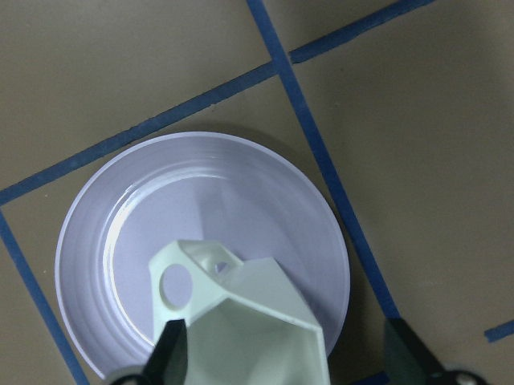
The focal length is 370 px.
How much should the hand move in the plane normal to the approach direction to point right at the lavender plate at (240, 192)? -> You'd move 26 mm left and 47 mm up.
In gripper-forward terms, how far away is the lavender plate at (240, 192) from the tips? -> Around 107 mm forward.
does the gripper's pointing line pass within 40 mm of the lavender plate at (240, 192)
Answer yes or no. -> no
